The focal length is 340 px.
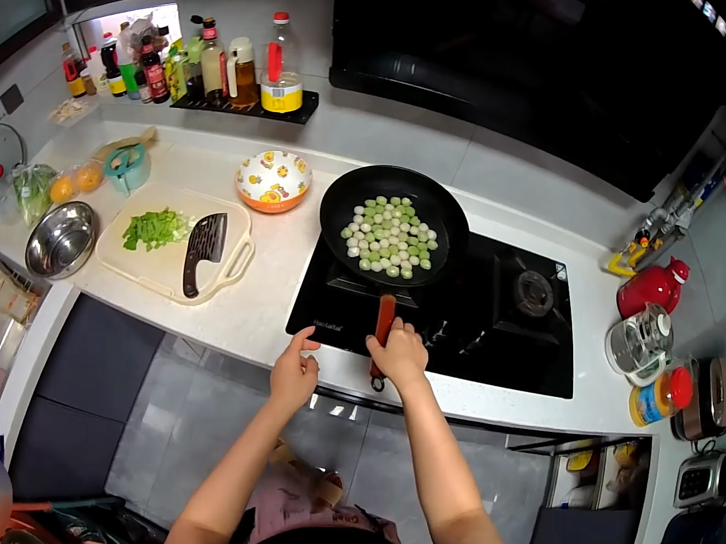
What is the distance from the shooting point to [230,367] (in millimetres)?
1406

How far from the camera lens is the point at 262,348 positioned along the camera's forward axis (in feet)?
2.314

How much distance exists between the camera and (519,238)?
38.50 inches

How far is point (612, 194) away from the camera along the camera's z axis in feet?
2.856

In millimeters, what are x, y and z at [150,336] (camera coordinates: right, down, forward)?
(-915, 291, 1245)

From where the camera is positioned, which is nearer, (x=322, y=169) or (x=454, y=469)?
(x=454, y=469)

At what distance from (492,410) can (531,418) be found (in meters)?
0.121

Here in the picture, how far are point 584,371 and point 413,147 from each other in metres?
0.817

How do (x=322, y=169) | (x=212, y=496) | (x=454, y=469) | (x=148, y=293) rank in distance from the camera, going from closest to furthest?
(x=212, y=496) → (x=454, y=469) → (x=148, y=293) → (x=322, y=169)

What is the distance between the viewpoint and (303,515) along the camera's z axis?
483 millimetres

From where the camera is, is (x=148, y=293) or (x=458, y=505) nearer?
(x=458, y=505)

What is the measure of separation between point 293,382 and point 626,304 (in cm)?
110.3

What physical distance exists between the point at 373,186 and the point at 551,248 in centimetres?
63.6

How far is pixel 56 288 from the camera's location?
66.7 centimetres

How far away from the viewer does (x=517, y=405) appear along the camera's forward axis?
713 millimetres

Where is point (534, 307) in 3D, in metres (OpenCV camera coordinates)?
(0.459, 0.093, 0.815)

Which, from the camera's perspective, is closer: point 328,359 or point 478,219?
point 328,359

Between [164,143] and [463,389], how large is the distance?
1.185m

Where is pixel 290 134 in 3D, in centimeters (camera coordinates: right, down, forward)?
(-20.4, -40.3, 91.8)

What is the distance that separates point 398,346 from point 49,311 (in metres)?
0.914

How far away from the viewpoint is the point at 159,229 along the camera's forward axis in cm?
75.3

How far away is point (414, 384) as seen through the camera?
1.459 feet

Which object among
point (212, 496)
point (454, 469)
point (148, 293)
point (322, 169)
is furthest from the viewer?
point (322, 169)
